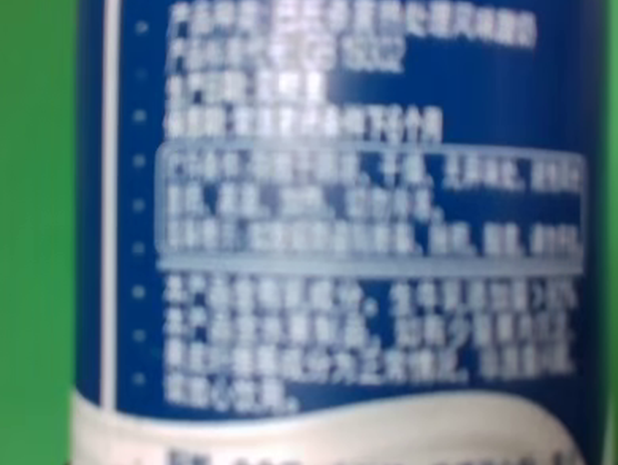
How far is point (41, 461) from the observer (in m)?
0.342

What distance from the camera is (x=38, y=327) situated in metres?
0.372

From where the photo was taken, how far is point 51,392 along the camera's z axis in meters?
0.357

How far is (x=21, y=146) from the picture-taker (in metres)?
0.422

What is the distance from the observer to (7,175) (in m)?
0.414

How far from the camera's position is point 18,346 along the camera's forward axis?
0.368 m

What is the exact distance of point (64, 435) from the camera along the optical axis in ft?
1.140

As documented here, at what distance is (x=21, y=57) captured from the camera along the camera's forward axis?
17.84 inches
